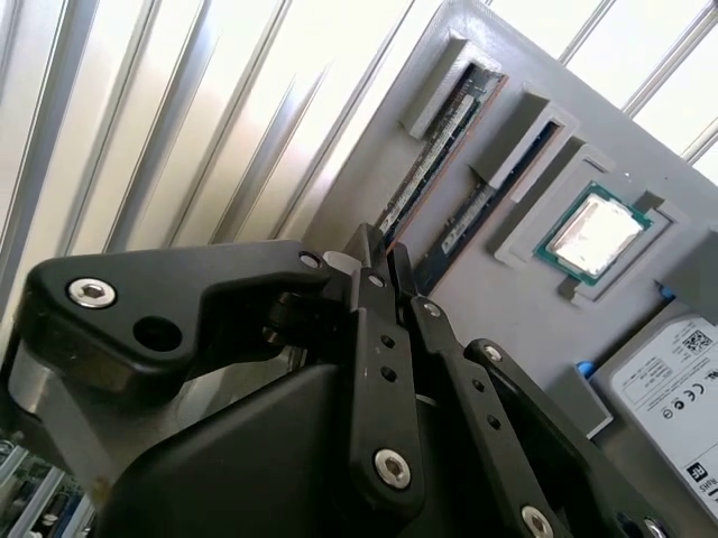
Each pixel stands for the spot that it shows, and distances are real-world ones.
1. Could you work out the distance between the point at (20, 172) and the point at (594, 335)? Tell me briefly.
Around 27.9 centimetres, point to point.
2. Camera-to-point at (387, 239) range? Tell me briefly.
15.4 centimetres, roughly.
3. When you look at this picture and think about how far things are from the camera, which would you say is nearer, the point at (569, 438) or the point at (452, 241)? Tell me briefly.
Looks like the point at (569, 438).
